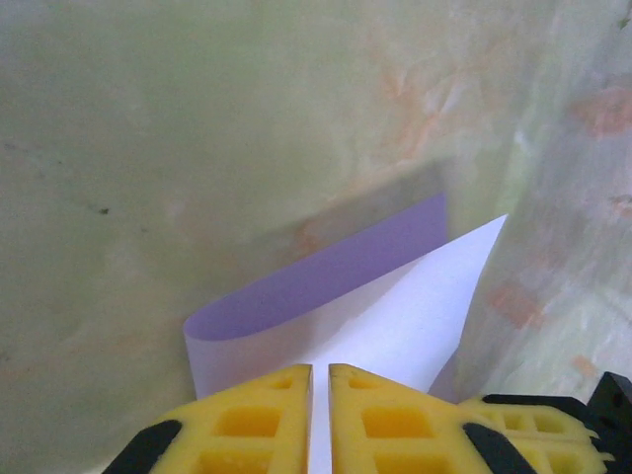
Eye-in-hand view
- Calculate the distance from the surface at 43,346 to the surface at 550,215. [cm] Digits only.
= 20.6
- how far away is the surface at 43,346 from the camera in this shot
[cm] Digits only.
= 7.0
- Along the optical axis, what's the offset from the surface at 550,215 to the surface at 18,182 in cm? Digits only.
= -12.7
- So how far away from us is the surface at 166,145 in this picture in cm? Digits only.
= 7.5
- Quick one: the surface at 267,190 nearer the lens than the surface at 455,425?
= No
